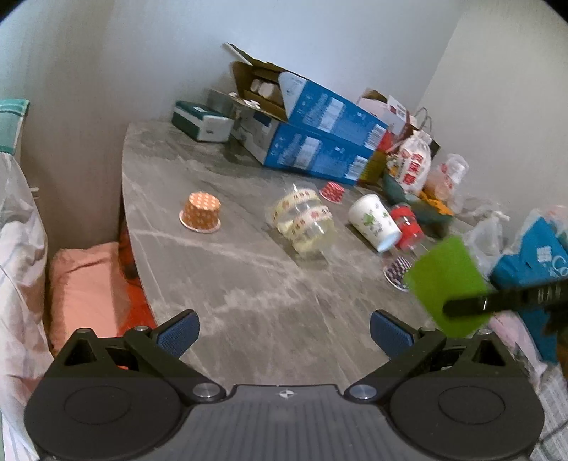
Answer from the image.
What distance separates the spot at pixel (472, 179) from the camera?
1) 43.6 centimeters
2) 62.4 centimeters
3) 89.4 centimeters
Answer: 3
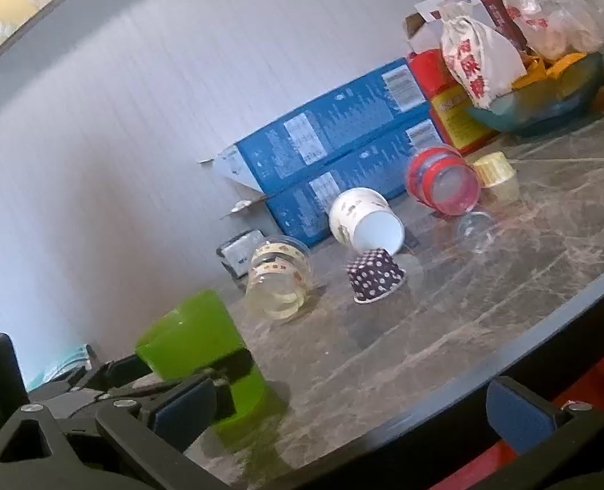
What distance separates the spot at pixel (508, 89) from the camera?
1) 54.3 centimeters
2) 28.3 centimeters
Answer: 1
